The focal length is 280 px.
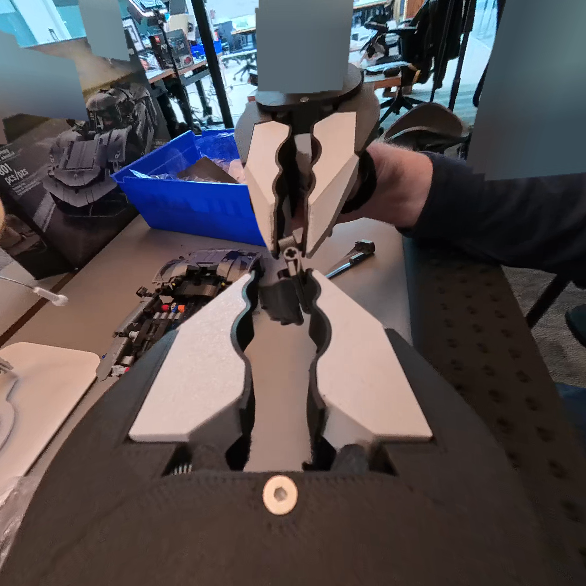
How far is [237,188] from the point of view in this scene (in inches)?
13.93

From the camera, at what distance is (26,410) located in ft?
0.90

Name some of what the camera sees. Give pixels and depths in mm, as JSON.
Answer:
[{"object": "worktop", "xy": [102, 283], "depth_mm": 417}, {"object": "perforated black mat", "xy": [488, 365], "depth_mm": 230}]

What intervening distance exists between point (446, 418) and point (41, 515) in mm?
85

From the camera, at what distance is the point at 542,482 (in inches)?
6.81

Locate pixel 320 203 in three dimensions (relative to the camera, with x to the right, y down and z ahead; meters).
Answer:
(0.013, -0.045, 0.142)

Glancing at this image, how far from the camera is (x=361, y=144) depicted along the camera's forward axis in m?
0.16

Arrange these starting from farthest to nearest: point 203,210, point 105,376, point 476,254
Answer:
point 203,210 > point 476,254 > point 105,376

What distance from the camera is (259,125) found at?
7.29 inches

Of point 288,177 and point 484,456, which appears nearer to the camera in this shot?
point 484,456

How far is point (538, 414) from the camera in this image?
0.20m

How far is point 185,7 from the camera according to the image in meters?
2.67

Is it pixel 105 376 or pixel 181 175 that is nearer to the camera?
pixel 105 376

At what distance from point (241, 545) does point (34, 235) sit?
0.53 m

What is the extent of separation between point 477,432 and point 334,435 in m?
0.03

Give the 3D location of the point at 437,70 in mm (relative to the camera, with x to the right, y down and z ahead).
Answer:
(1080, -1666, 2182)

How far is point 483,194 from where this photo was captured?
0.27m

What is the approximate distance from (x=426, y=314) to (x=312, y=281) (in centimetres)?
19.2
